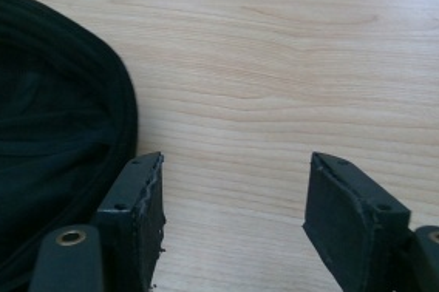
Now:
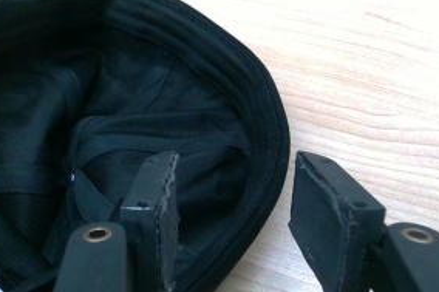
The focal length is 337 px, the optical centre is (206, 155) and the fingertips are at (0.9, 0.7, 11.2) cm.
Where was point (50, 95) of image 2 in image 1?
out of view
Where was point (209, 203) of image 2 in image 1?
[63, 200]
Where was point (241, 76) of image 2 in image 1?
[101, 70]
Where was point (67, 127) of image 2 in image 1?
out of view
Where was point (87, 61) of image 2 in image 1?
out of view
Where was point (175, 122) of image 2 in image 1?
[38, 125]
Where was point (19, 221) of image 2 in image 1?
out of view
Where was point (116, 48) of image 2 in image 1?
out of view
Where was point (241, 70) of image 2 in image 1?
[100, 64]
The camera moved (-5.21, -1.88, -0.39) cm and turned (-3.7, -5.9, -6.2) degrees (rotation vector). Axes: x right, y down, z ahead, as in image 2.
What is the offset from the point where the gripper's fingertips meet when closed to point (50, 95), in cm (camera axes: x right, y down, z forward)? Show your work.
Match in image 1: out of view, so can't triangulate
Depth by eye ≈ 19.1 cm
Right of the camera = (x - centre x) × depth / focal length = (50 - 206) × 19.1 / 337 = -8.8 cm
Down from the camera = (y - centre y) × depth / focal length = (95 - 155) × 19.1 / 337 = -3.4 cm
Offset = (right, down, depth) - fingertips = (-8.8, -3.4, 19.1) - (0.9, 0.7, 11.2) = (-9.7, -4.1, 7.9) cm
Is that point where the fingertips would close? no
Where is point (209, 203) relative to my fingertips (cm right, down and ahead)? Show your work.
Match in image 1: (63, 200)
Lens distortion: small
With the camera's turn undone = (63, 200) rotated by (3.7, 5.9, 6.2) degrees = (100, 164)
Parallax in x = 100 - 209 = -109 px
Pixels from centre = 100 - 206 = -106 px
Depth = (focal length × move right - pixels from centre × move ahead) / parallax = (337 × (-5.21) - (-106) × (-0.39)) / (-109) = (-1755.77 - 41.34) / (-109) = -1797.11 / (-109) = 16.5 cm
Right of the camera = (x - centre x) × depth / focal length = (209 - 206) × 16.5 / 337 = 0.1 cm
Down from the camera = (y - centre y) × depth / focal length = (203 - 155) × 16.5 / 337 = 2.4 cm
Offset = (right, down, depth) - fingertips = (0.1, 2.4, 16.5) - (0.9, 0.7, 11.2) = (-0.8, 1.7, 5.3) cm
Is that point where the fingertips would close? no
